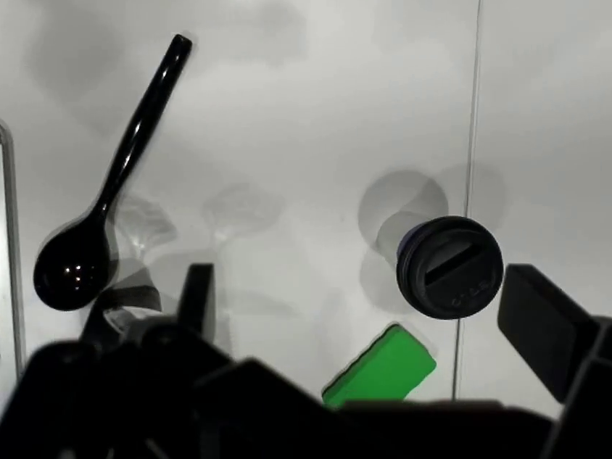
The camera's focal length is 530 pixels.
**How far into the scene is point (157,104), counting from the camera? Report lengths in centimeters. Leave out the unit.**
41.7

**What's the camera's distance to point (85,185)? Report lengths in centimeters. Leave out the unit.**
42.7

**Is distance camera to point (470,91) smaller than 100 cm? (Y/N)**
Y

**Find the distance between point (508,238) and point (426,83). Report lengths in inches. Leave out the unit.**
6.6

